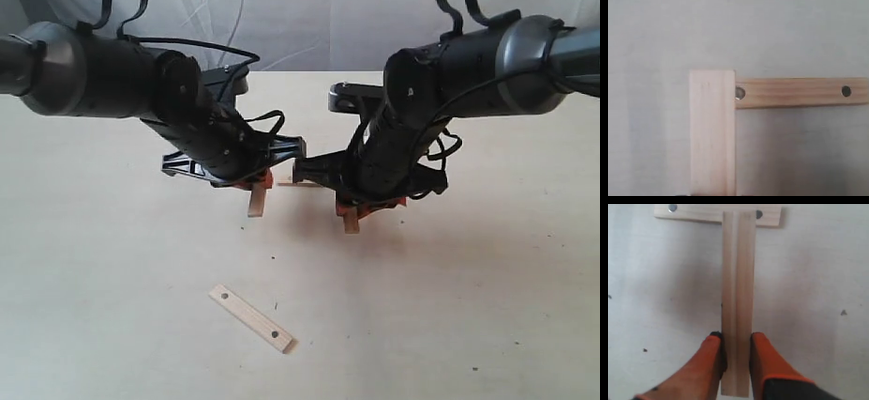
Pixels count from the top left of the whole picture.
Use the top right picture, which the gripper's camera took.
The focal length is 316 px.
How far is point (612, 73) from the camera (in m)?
0.179
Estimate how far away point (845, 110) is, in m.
0.217
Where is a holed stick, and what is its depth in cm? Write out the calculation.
Location: (803, 92)
Edges: (803, 78), (803, 106)
Size in pixels = 106 - 78 = 28 px
Actual size: about 1.9 cm
Distance = focal length * actual size / size in pixels = 316 * 1.9 / 28 = 21.4 cm
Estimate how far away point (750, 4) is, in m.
0.206
